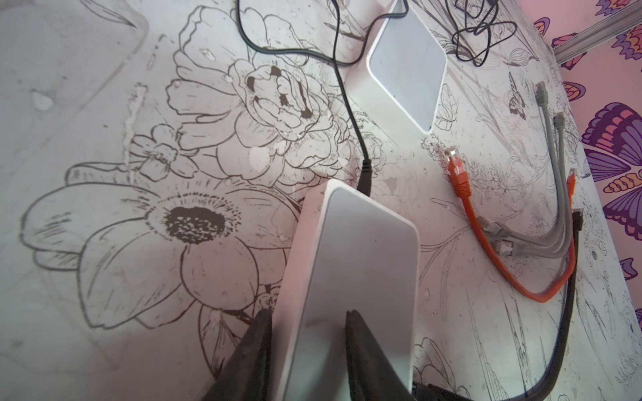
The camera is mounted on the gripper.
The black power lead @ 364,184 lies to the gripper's right.
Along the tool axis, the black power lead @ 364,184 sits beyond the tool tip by 2.5 in.
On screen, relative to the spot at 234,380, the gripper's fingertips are higher.
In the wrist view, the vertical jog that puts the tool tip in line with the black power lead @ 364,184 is 1.2 in up.
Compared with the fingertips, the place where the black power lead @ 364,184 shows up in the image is higher.
